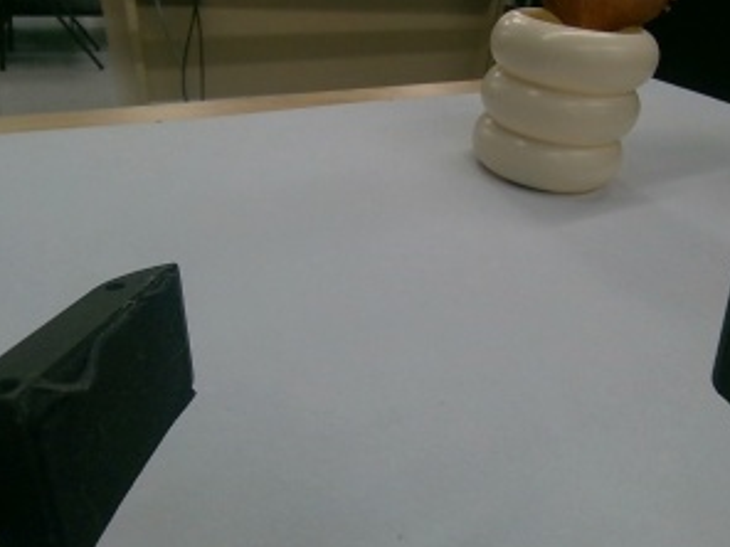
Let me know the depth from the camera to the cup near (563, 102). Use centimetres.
Roughly 30.9 cm.
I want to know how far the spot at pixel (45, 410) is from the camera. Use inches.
Roughly 2.3 in.
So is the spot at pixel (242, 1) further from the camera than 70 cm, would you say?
Yes.
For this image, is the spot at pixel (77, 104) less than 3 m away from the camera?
Yes.
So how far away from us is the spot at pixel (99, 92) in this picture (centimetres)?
Roughly 252.4 cm.
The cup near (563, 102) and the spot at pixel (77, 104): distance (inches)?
Roughly 100.4 in.
